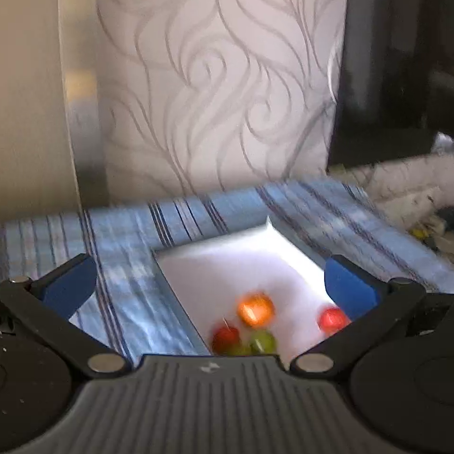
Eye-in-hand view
[request] How wide is the round orange at (x=255, y=308), so I know how far to open the claw?
[reply] 0.036 meters
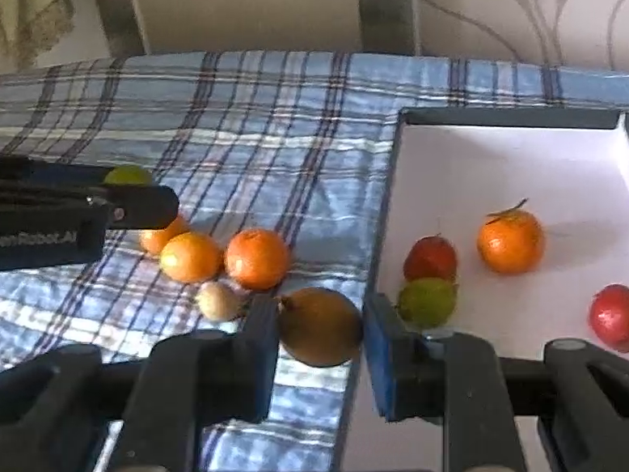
[request] How wide is the orange at (x=255, y=253), so I know how far to open the claw?
[reply] 0.038 meters
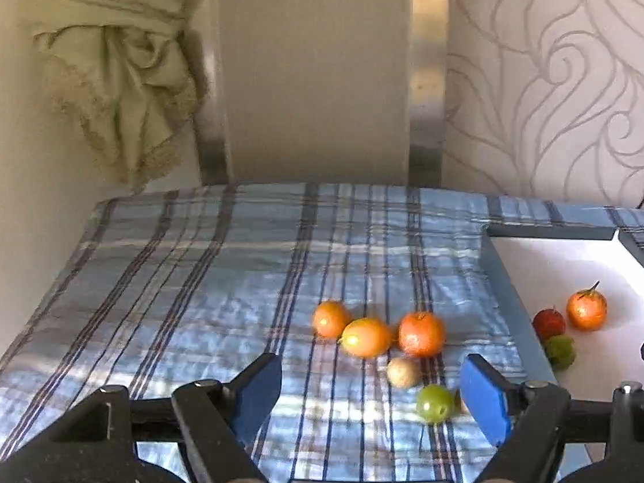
[request] How wide is the tangerine at (x=422, y=333), so I know how far to open the claw?
[reply] 0.036 meters
